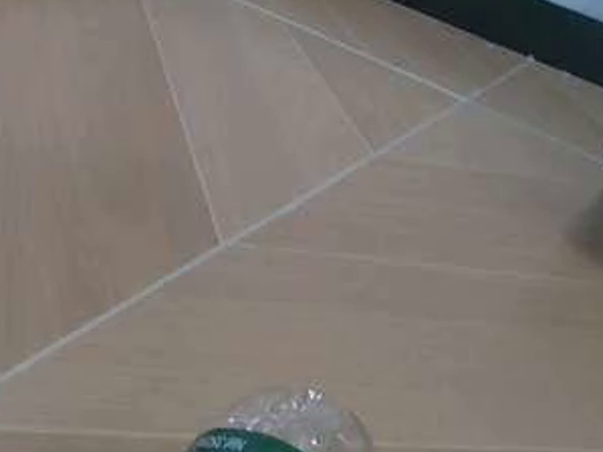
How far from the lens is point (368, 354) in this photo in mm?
384

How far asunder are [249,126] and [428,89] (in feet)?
0.811

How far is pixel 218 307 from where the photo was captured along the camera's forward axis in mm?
378

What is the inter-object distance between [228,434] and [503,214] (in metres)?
0.382

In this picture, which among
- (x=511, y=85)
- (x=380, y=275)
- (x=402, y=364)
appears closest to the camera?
(x=402, y=364)

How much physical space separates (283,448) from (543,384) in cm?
22.4

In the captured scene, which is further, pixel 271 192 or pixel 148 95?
pixel 148 95

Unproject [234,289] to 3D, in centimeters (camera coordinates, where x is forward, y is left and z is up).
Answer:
(39.6, 3.4, -3.2)

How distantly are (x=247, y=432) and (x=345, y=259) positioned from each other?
23.2 centimetres

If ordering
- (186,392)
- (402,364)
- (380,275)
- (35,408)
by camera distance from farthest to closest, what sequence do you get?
(380,275), (402,364), (186,392), (35,408)

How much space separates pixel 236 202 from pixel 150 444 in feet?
0.679

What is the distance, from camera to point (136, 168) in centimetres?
47.2

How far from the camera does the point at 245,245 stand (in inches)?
17.07

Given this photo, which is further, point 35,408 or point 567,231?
point 567,231

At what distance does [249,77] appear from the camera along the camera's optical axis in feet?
2.149

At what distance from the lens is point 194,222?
1.439 feet

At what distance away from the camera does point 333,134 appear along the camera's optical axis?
605mm

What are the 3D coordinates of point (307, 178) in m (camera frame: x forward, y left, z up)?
(0.530, -0.002, 0.030)

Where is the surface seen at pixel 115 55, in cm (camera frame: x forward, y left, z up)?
(61.7, 14.5, 13.3)

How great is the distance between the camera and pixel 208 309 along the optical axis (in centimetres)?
37.4

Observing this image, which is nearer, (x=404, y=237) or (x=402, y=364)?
(x=402, y=364)

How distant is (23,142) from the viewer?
0.457 metres

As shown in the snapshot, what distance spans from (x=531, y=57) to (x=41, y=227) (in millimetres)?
711
